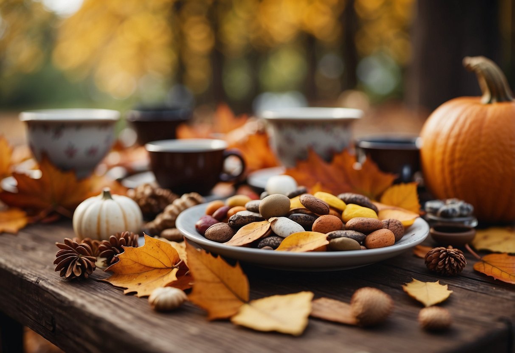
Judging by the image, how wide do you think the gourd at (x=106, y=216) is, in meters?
0.062 meters
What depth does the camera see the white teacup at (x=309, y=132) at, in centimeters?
80.6 centimeters
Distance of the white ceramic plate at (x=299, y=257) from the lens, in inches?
20.4 inches
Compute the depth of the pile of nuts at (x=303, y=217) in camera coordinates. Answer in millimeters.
572 millimeters
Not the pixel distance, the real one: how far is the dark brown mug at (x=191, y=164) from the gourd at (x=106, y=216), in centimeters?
14.4 centimeters
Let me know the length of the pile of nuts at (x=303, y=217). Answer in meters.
0.164 meters
